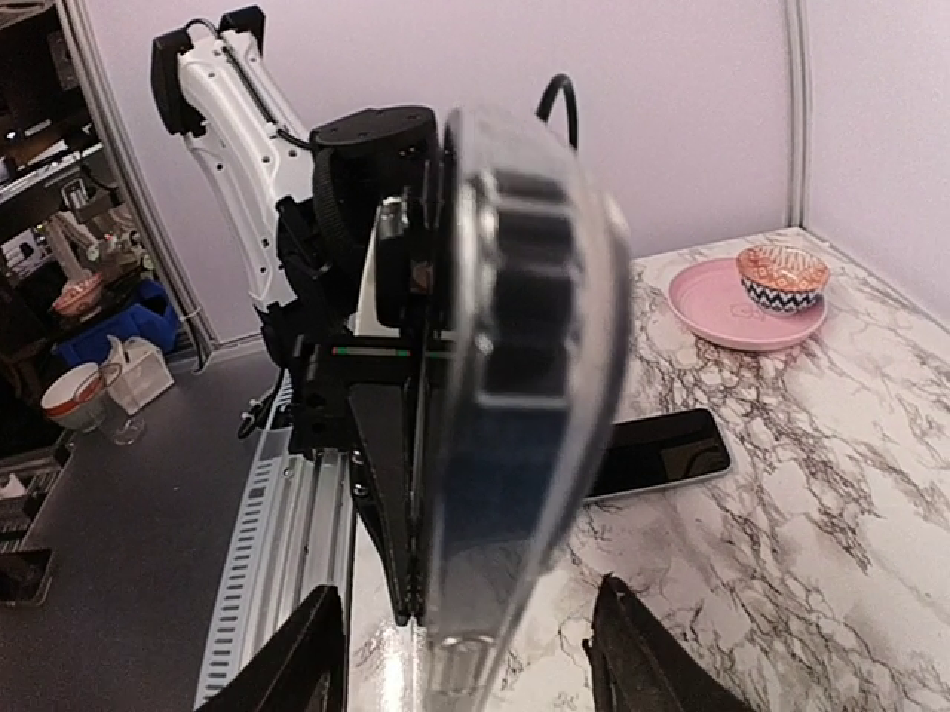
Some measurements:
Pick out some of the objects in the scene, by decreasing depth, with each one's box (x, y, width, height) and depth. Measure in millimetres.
- blue plastic bin: [56, 280, 124, 86], 796 mm
- red and white bowl: [53, 273, 51, 44], 729 mm
- red and white bowl: [40, 363, 62, 69], 600 mm
- pink plate: [668, 258, 159, 94], 587 mm
- patterned bowl: [736, 245, 94, 69], 557 mm
- black smartphone: [586, 409, 146, 92], 405 mm

